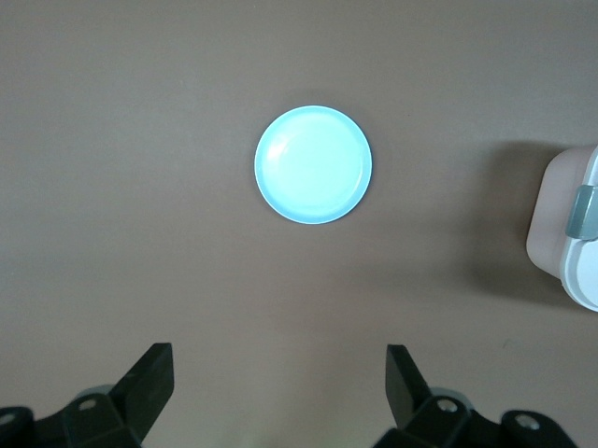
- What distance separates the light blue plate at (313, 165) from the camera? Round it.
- 59 cm
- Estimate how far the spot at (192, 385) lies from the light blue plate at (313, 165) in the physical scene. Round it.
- 45 cm
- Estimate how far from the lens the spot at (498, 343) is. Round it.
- 62 cm
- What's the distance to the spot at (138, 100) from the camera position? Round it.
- 59 cm
